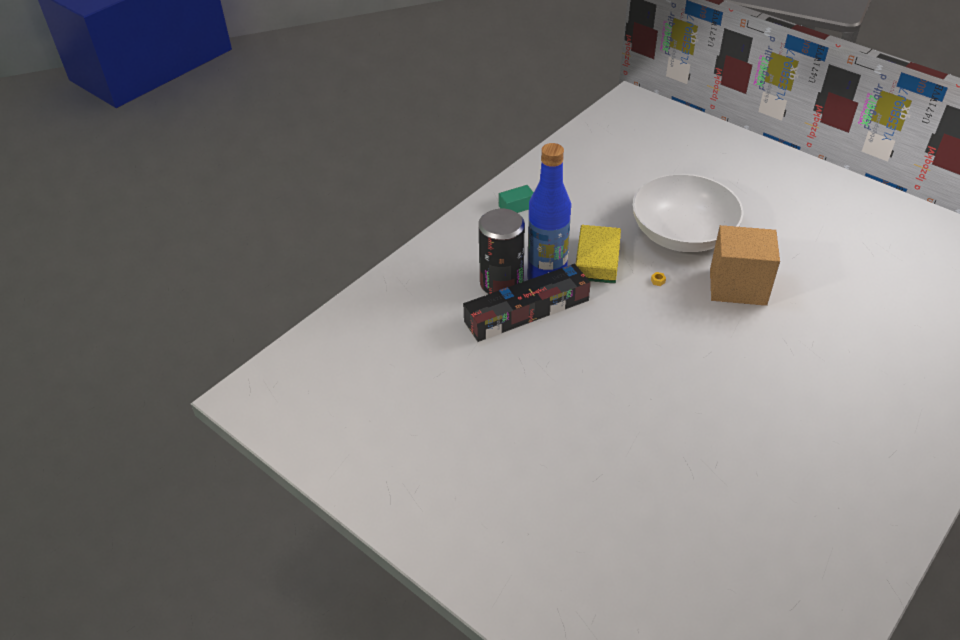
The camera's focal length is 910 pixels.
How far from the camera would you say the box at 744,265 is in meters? About 1.28 m from the camera.
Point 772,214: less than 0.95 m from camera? nope
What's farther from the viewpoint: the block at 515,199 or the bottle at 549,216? It's the block.
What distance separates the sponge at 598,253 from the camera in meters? The depth is 1.37 m.
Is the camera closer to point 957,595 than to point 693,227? nope
